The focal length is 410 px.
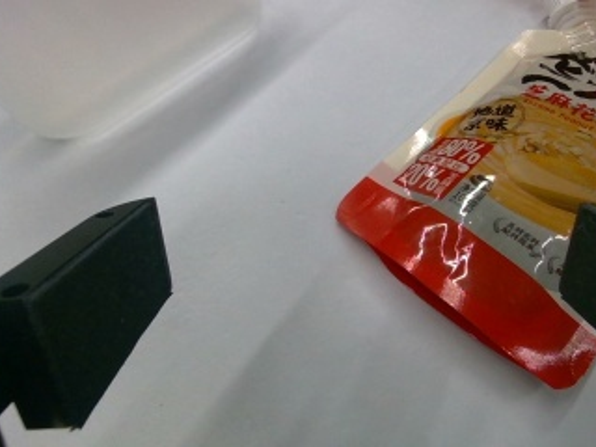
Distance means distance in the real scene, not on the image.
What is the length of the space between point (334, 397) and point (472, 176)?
8.3cm

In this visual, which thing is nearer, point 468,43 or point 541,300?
point 541,300

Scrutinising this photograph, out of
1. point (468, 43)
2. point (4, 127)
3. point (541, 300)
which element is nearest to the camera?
point (541, 300)

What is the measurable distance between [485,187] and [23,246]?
178mm

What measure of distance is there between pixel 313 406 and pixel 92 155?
14.9 cm

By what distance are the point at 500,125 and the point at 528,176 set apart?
25 millimetres

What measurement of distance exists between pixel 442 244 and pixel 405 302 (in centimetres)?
2.5

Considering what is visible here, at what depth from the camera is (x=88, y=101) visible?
0.612 feet

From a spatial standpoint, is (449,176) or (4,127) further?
(4,127)

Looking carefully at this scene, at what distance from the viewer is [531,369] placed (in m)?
0.104

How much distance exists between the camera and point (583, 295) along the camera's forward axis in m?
0.077

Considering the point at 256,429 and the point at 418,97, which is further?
the point at 418,97

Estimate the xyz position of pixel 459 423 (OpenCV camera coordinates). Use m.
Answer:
(0.046, 0.058, 0.112)

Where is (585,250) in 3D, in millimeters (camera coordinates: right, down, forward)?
(58, 5, 76)

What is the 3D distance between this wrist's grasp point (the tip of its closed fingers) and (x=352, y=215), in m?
0.032

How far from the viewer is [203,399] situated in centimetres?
13.0

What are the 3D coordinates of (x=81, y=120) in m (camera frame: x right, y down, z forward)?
(-0.097, -0.047, 0.191)

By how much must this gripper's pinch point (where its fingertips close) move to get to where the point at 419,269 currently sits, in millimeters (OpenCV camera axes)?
(16, 12, 10)

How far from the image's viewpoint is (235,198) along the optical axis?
166 mm

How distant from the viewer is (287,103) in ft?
0.620

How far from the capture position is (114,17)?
0.553 feet

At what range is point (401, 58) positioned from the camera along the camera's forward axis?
0.191 m

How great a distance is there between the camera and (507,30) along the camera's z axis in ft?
0.623

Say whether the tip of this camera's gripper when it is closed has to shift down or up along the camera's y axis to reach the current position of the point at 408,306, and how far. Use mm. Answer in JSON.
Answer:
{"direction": "down", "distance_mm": 26}

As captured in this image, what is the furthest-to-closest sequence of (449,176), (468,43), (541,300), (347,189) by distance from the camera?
(468,43), (347,189), (449,176), (541,300)

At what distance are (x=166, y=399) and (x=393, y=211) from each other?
0.095 meters

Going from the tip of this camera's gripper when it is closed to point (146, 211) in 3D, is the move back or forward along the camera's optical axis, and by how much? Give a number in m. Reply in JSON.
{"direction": "back", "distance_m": 0.025}
